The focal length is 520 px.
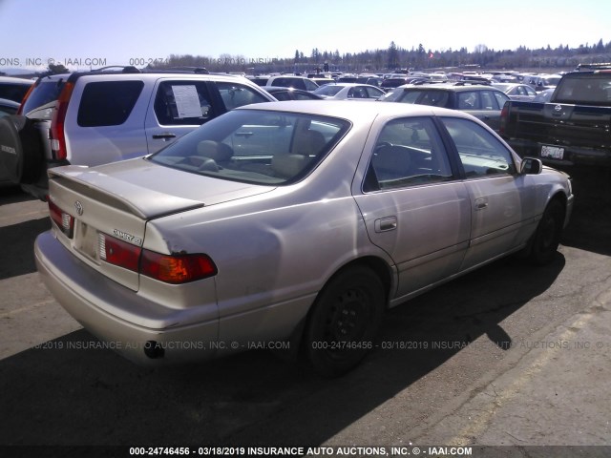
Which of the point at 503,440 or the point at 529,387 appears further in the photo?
the point at 529,387

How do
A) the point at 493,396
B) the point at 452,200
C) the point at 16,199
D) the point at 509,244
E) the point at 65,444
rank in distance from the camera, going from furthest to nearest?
the point at 16,199 > the point at 509,244 > the point at 452,200 > the point at 493,396 > the point at 65,444

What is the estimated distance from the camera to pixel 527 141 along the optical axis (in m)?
7.62

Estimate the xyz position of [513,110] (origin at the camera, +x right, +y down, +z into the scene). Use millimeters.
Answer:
(3108, -1779, 7719)

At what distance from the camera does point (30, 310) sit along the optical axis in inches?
157

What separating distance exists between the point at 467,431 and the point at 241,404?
1246mm

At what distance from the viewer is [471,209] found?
3826 millimetres

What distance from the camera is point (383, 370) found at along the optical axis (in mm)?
3320

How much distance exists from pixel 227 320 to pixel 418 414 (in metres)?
1.23

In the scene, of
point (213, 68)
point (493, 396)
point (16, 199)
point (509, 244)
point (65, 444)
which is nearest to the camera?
point (65, 444)

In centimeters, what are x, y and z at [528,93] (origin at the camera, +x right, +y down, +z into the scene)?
(806, -489, 1866)

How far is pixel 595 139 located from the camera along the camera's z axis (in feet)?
22.5

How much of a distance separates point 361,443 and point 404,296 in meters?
1.18

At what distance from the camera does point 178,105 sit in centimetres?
616

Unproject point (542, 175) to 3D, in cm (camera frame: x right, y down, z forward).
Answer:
(222, -50, 482)

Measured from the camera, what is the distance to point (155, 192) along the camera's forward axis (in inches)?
106

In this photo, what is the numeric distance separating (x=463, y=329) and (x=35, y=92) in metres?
5.54

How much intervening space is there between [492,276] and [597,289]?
35.3 inches

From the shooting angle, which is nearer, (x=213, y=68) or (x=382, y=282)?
(x=382, y=282)

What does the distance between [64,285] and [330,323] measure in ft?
5.00

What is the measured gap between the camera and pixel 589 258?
552 centimetres

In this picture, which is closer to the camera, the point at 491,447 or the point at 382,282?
the point at 491,447

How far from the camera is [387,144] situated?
11.2ft
